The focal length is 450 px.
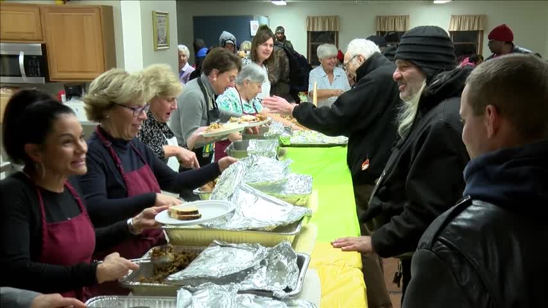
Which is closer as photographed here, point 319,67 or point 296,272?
point 296,272

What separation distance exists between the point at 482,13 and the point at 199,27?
239 inches

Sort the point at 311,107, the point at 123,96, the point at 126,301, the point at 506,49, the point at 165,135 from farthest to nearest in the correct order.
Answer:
1. the point at 506,49
2. the point at 311,107
3. the point at 165,135
4. the point at 123,96
5. the point at 126,301

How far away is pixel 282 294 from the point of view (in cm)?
108

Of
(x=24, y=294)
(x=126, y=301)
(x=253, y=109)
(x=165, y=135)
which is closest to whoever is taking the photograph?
(x=24, y=294)

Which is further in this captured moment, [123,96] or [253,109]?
[253,109]

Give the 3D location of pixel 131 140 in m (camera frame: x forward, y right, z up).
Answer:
(1.52, -0.48, 0.05)

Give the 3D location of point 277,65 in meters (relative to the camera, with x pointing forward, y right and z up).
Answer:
(4.66, 0.04, 0.91)

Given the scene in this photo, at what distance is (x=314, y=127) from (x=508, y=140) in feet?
5.84

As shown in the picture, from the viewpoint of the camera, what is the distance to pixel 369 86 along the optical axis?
2393 mm

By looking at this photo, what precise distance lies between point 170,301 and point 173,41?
7.32ft

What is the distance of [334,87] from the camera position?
191 inches

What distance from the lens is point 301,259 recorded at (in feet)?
4.24

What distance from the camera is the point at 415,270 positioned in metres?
0.90

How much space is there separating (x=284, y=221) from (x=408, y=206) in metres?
0.44

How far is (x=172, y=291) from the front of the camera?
112cm

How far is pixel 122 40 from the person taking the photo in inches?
112

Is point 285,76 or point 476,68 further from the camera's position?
point 285,76

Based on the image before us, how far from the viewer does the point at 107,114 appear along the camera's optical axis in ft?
4.57

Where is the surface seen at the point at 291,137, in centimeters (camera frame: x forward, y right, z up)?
(329, 13, 12)

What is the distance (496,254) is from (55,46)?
237 cm

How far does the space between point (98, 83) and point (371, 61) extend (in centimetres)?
160

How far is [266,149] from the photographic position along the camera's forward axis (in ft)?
7.99
